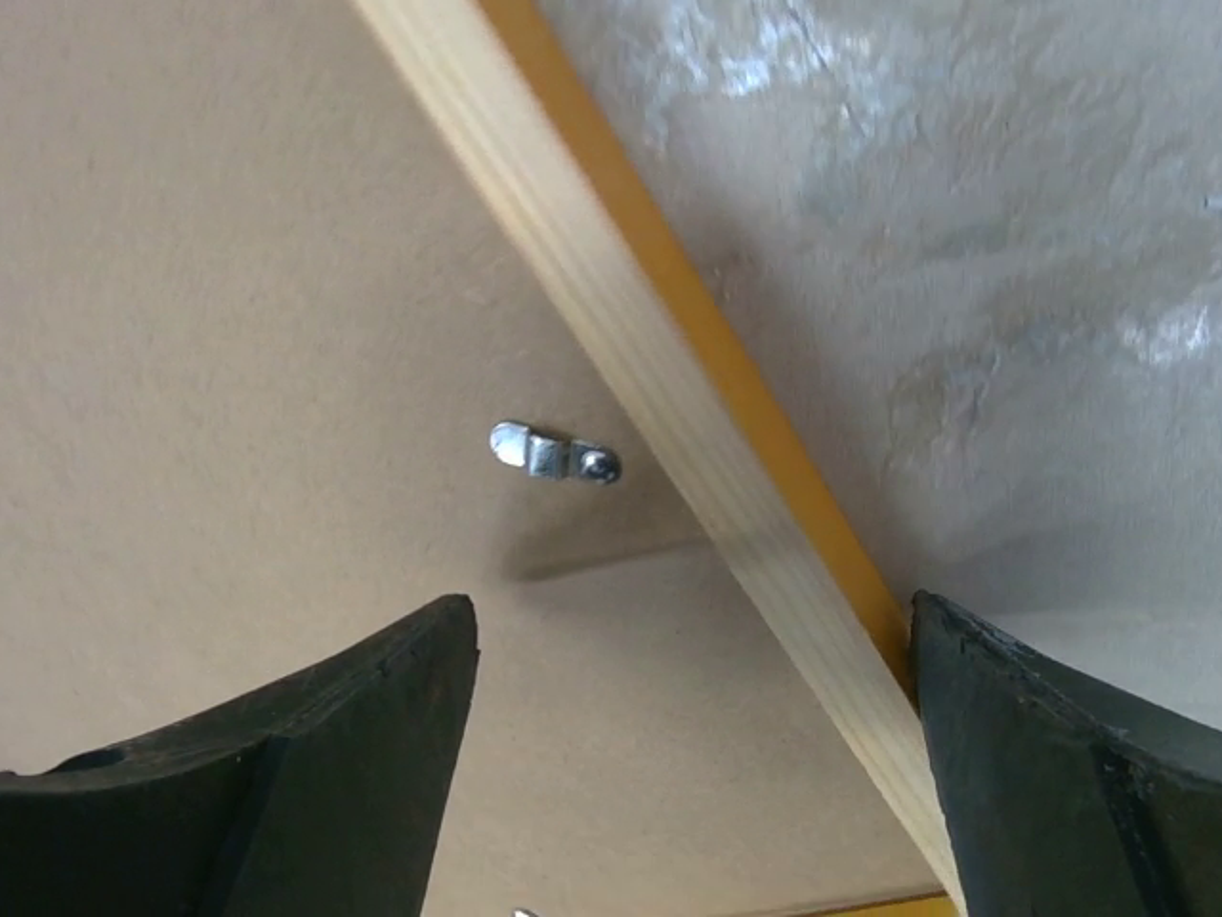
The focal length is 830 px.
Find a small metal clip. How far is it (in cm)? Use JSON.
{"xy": [556, 457], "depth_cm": 15.5}
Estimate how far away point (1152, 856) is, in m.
0.068
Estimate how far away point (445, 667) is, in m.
0.127
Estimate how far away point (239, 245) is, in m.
0.153
